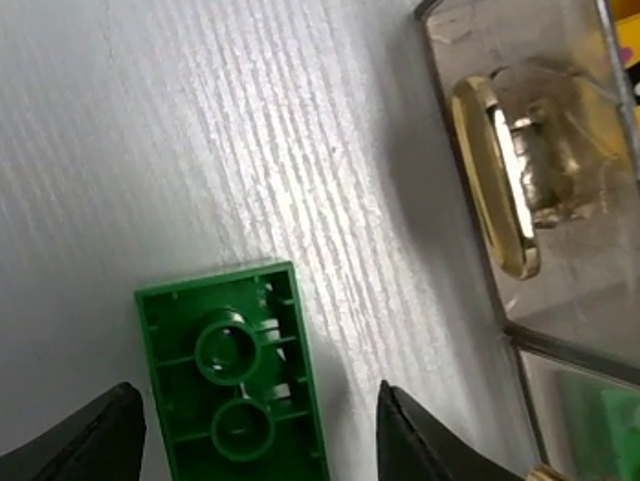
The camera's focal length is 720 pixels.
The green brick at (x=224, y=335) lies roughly 17 mm from the fingertips.
